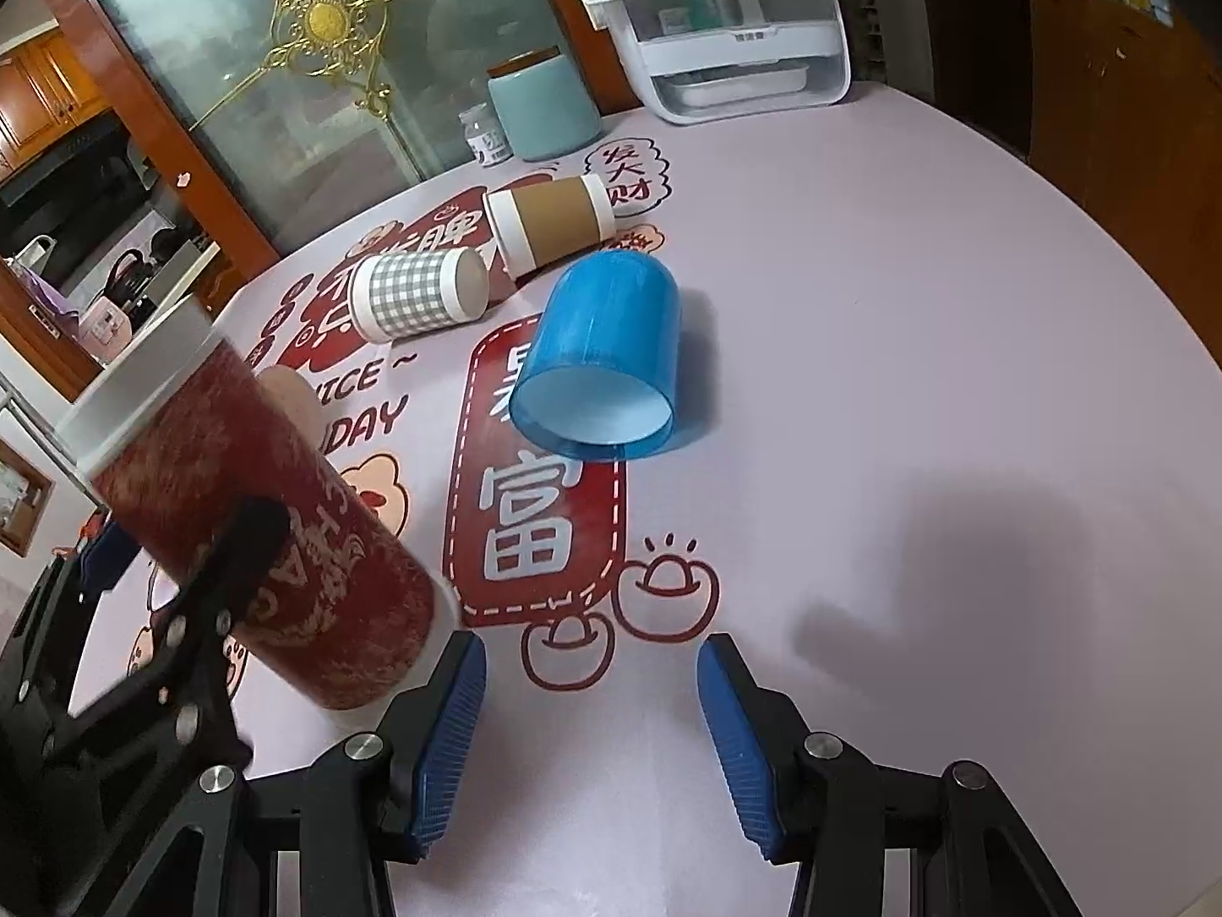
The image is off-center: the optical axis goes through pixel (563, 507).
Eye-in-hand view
Estimate the camera-relative 3D coordinates of the teal jar. Units: centimetres. Axes: x right, y down, z forward.
=> [-4.9, -46.7, 44.6]
